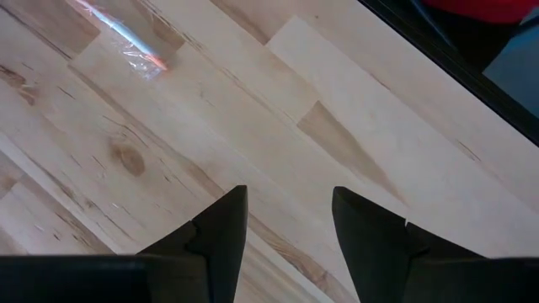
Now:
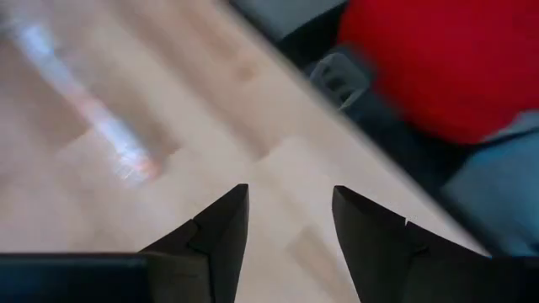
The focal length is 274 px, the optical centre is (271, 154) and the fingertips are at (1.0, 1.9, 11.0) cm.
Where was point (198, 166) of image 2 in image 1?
[205, 57]
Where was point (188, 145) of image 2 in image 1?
[191, 38]
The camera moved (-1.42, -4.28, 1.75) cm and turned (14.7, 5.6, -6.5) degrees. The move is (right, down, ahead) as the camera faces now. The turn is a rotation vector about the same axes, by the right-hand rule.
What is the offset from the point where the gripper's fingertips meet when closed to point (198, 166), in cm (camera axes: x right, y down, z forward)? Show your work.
Same point in image 1: (205, 57)
Lens distortion: small
Corrected for the turn = (205, 57) rotated by (-14.7, -5.6, 6.5) degrees = (188, 121)
Disparity in y = 121 - 166 = -45 px
Pixels from centre = 121 - 154 = -33 px
Depth = (focal length · move down - pixels from centre · move ahead) / disparity = (274 · (-4.28) - (-33) · 1.75) / (-45) = (-1172.72 - (-57.75)) / (-45) = -1114.97 / (-45) = 24.8 cm
Right of the camera = (x - centre x) · depth / focal length = (198 - 271) · 24.8 / 274 = -6.6 cm
Down from the camera = (y - centre y) · depth / focal length = (166 - 154) · 24.8 / 274 = 1.1 cm
Offset = (right, down, depth) - fingertips = (-6.6, 1.1, 24.8) - (1.0, 1.9, 11.0) = (-7.6, -0.8, 13.8) cm
Between the fingers? no
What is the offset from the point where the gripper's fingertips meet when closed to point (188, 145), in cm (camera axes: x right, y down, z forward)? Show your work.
Same point in image 1: (191, 38)
Lens distortion: small
Corrected for the turn = (191, 38) rotated by (-14.7, -5.6, 6.5) degrees = (178, 103)
Disparity in y = 103 - 145 = -42 px
Pixels from centre = 103 - 154 = -51 px
Depth = (focal length · move down - pixels from centre · move ahead) / disparity = (274 · (-4.28) - (-51) · 1.75) / (-42) = (-1172.72 - (-89.25)) / (-42) = -1083.47 / (-42) = 25.8 cm
Right of the camera = (x - centre x) · depth / focal length = (188 - 271) · 25.8 / 274 = -7.8 cm
Down from the camera = (y - centre y) · depth / focal length = (145 - 154) · 25.8 / 274 = -0.8 cm
Offset = (right, down, depth) - fingertips = (-7.8, -0.8, 25.8) - (1.0, 1.9, 11.0) = (-8.8, -2.7, 14.8) cm
Between the fingers? no
